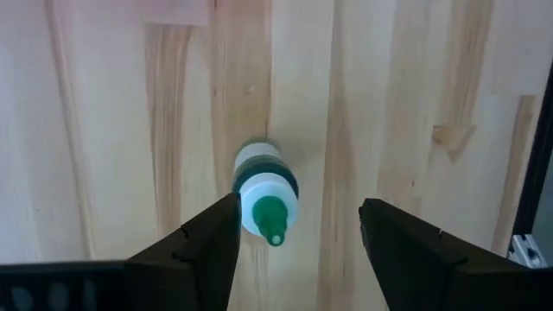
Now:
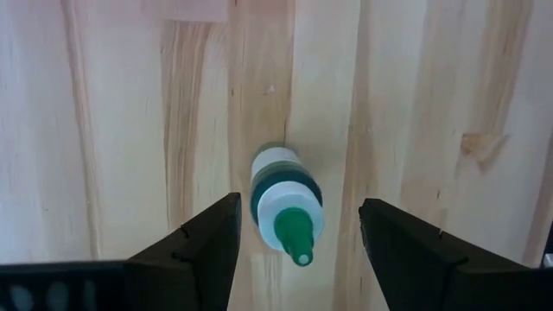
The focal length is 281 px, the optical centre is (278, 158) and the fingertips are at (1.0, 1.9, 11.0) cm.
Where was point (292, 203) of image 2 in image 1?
[269, 192]
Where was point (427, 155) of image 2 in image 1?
[401, 146]
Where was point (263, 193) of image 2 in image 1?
[243, 183]
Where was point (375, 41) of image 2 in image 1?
[348, 42]
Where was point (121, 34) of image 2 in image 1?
[105, 38]
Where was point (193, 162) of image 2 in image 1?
[179, 160]
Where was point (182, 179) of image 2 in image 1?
[170, 176]
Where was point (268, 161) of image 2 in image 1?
[249, 155]
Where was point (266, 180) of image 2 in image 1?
[246, 172]
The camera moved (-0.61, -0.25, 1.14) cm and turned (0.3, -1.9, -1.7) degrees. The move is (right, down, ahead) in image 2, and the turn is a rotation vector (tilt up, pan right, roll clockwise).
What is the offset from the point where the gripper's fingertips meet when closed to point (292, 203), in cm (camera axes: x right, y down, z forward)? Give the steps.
Match in image 1: (269, 192)
Lens distortion: small
Corrected for the turn = (269, 192) rotated by (-0.3, 1.9, 1.7) degrees = (277, 193)
Parallax in x = 277 − 292 = -15 px
Pixels from centre = 277 − 278 = -1 px
Depth = (focal length × move right − pixels from centre × move ahead) ÷ parallax = (281 × (-0.61) − (-1) × 1.14) ÷ (-15) = (-171.41 − (-1.14)) ÷ (-15) = -170.27 ÷ (-15) = 11.4 cm
Right of the camera = (x − centre x) × depth ÷ focal length = (292 − 278) × 11.4 ÷ 281 = 0.6 cm
Down from the camera = (y − centre y) × depth ÷ focal length = (203 − 158) × 11.4 ÷ 281 = 1.8 cm
From the fingertips = (right, down, depth) − fingertips = (0.6, 1.8, 11.4) − (1.0, 1.9, 11.0) = (-0.4, -0.1, 0.4) cm
Between the fingers? yes
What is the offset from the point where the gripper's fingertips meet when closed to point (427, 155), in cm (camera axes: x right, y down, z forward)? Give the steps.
Match in image 1: (401, 146)
Lens distortion: small, but the shift is too small to rely on once the turn is undone
Estimated depth ≈ 21.4 cm
Right of the camera = (x − centre x) × depth ÷ focal length = (427 − 278) × 21.4 ÷ 281 = 11.3 cm
Down from the camera = (y − centre y) × depth ÷ focal length = (155 − 158) × 21.4 ÷ 281 = -0.2 cm
From the fingertips = (right, down, depth) − fingertips = (11.3, -0.2, 21.4) − (1.0, 1.9, 11.0) = (10.3, -2.1, 10.4) cm
Between the fingers? no
